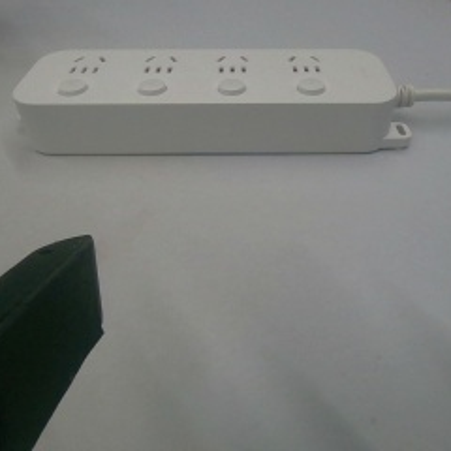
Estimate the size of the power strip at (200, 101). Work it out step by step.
Physical span: about 19.4 cm
Endpoints: (15, 101), (397, 101)
Span in the image = 397 - 15 = 382 px
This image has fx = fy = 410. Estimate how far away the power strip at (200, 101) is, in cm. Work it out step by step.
Distance from the camera = focal length * physical span / span in the image = 410 * 19.4 / 382 = 20.8 cm
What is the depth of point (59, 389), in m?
0.074
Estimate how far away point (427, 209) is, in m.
0.196
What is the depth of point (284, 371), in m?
0.140
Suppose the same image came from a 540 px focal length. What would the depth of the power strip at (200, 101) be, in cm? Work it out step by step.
Distance from the camera = focal length * physical span / span in the image = 540 * 19.4 / 382 = 27.4 cm
